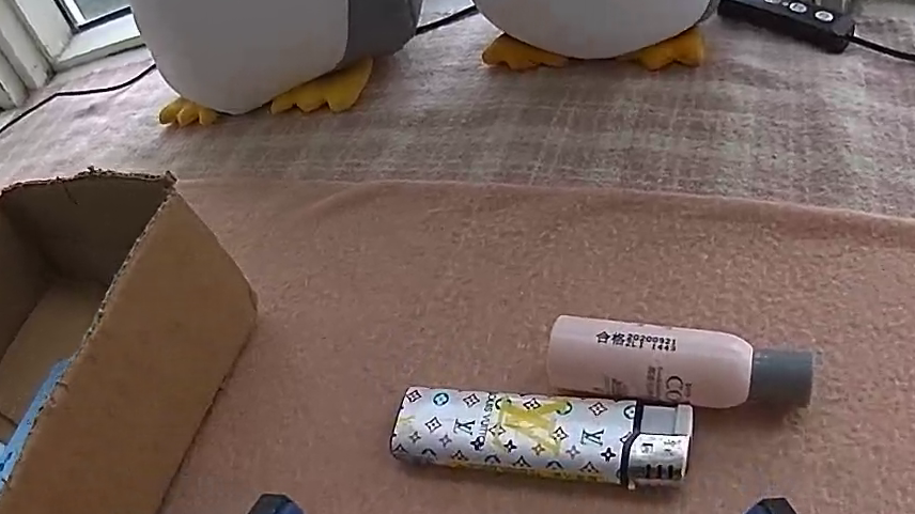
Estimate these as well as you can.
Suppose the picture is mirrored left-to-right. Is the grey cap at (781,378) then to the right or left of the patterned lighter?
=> left
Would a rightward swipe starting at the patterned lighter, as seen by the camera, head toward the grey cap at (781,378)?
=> yes
